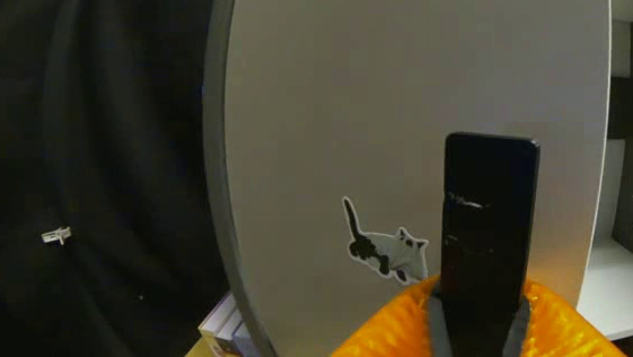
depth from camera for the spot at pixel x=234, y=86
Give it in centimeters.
It's about 20.2 centimeters away.
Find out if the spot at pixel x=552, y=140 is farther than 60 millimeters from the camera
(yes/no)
yes
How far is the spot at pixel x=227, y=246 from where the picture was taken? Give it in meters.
0.231 meters from the camera.
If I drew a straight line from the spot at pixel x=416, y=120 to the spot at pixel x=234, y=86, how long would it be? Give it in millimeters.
approx 113 millimeters
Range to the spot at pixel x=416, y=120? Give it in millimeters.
It's about 143 millimeters away.
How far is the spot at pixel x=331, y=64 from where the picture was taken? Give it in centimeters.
It's about 16.0 centimeters away.
